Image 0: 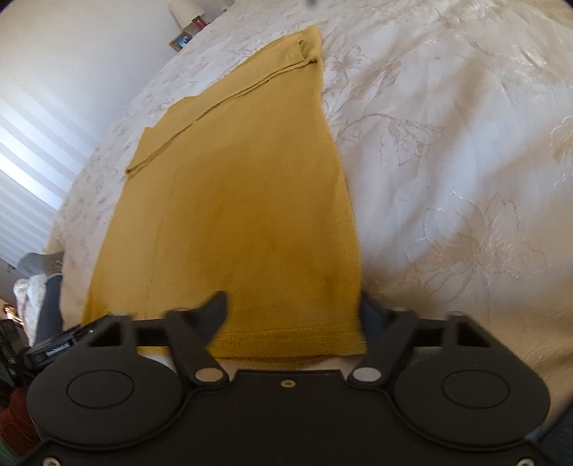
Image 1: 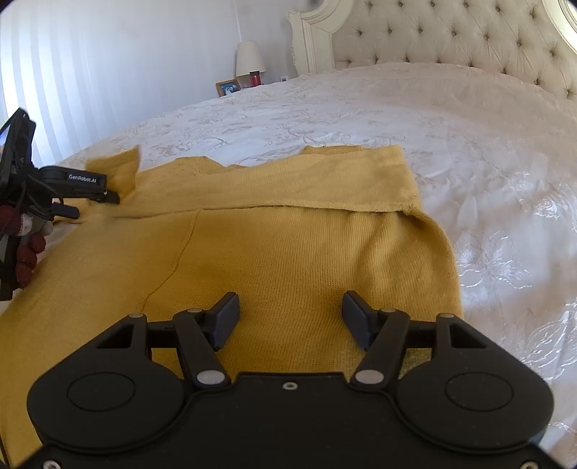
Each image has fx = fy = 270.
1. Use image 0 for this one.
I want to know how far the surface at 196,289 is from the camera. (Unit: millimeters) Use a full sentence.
The estimated depth of the surface at 196,289 from the camera is 196 mm.
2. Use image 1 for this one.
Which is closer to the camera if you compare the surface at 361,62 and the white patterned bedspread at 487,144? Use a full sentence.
From the camera's viewpoint, the closer of the surface at 361,62 and the white patterned bedspread at 487,144 is the white patterned bedspread at 487,144.
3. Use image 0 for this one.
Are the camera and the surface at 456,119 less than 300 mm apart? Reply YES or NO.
YES
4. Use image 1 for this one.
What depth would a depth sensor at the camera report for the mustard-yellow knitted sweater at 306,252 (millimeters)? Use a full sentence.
From the lens, the mustard-yellow knitted sweater at 306,252 is about 173 mm away.
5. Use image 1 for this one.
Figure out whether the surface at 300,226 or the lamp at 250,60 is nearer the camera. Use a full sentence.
Weighing the lamp at 250,60 against the surface at 300,226 for camera distance, the nearer is the surface at 300,226.
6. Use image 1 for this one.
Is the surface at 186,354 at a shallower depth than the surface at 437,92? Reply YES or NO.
YES
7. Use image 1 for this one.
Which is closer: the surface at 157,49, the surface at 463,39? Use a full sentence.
For the surface at 157,49 versus the surface at 463,39, closer to the camera is the surface at 463,39.
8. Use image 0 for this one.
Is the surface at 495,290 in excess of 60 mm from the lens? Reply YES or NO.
YES
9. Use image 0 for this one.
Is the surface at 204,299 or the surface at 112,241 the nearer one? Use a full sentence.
Of the surface at 204,299 and the surface at 112,241, the one in front from the camera's view is the surface at 204,299.
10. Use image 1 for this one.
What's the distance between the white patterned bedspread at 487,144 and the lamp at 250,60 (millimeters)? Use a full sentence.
The white patterned bedspread at 487,144 and the lamp at 250,60 are 1602 mm apart.
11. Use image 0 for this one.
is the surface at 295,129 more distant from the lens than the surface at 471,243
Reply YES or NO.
YES
